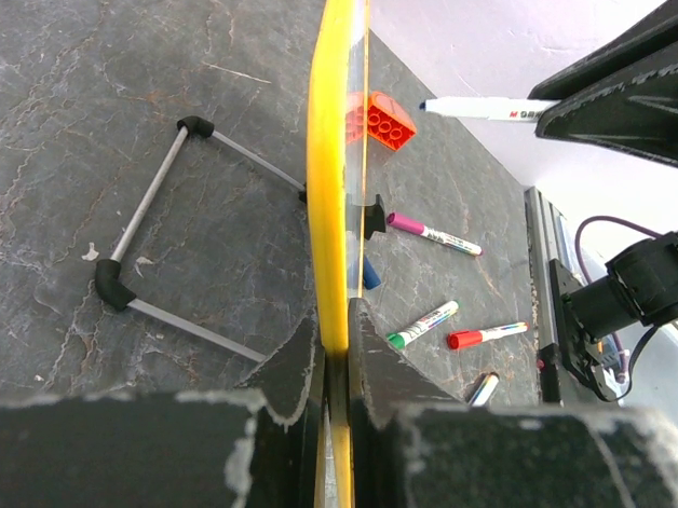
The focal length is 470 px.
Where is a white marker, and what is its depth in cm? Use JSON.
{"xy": [504, 109], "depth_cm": 20.4}
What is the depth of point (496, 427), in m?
0.033
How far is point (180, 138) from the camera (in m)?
0.302
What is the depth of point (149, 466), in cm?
3.1
